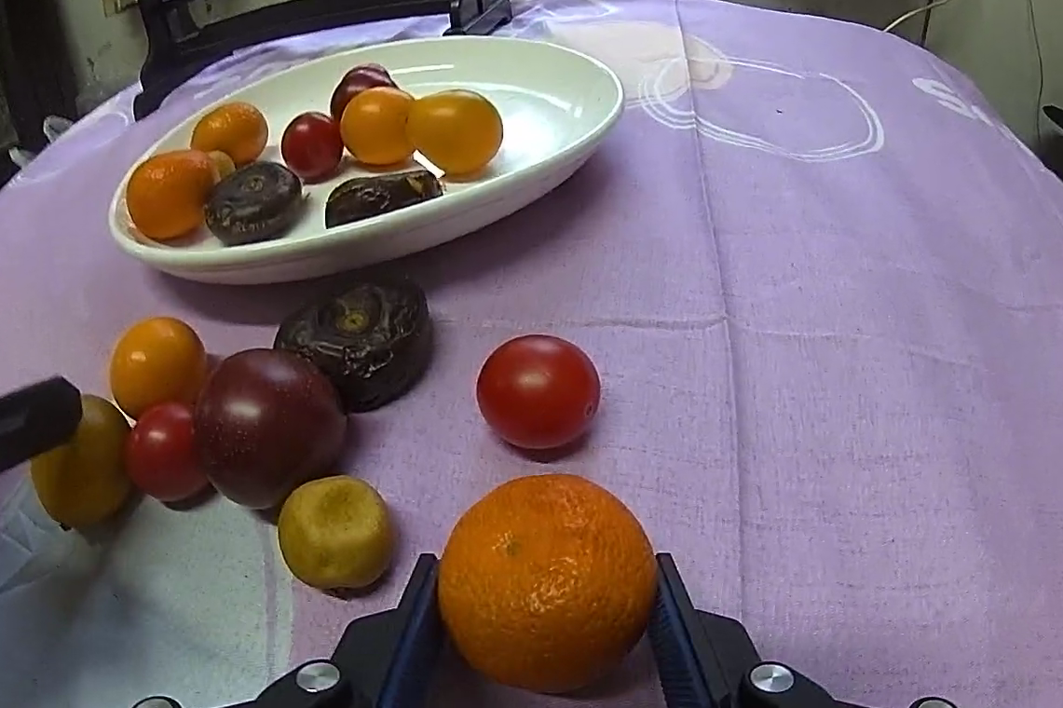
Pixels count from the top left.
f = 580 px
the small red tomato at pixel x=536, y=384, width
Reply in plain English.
The breadth of the small red tomato at pixel x=536, y=384 is about 3.1 cm.
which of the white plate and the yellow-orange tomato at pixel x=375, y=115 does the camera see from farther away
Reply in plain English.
Of the white plate and the yellow-orange tomato at pixel x=375, y=115, the more distant from the viewpoint is the white plate.
